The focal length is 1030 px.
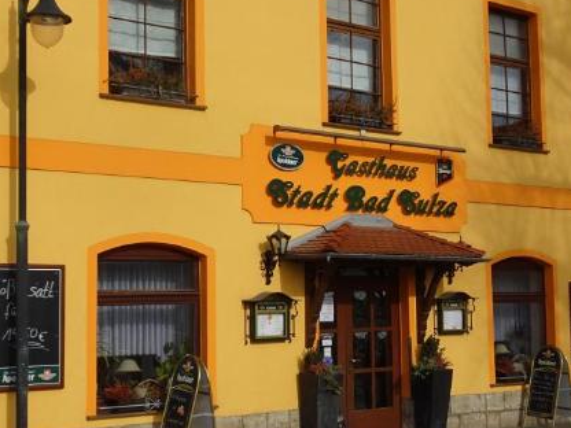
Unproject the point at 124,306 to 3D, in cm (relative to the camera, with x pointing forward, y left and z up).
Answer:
(1159, 179, -103)

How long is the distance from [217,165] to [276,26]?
6.73ft

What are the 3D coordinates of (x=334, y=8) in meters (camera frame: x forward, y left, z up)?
(13.94, -0.66, 2.77)

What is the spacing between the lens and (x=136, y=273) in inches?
463

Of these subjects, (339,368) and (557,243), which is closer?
(339,368)

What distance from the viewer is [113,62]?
11810 mm

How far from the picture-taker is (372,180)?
45.0 feet

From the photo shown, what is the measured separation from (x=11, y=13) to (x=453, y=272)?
262 inches

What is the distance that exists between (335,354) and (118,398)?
3155mm

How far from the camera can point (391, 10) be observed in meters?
14.3

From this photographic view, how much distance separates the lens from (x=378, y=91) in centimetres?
1428

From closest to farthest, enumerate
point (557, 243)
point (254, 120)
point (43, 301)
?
point (43, 301), point (254, 120), point (557, 243)

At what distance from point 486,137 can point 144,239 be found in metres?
5.92

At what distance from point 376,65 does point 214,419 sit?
559cm

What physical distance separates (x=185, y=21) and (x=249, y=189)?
2149 mm

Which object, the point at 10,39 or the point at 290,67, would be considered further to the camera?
the point at 290,67

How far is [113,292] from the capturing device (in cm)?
1149

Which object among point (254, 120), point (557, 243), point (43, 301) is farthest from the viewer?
point (557, 243)

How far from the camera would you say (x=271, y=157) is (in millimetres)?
12741

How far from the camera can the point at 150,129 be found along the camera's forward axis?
465 inches

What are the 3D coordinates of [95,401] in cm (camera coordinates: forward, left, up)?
(1108, 202, -200)

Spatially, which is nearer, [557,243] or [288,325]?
[288,325]

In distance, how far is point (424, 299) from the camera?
1396 cm
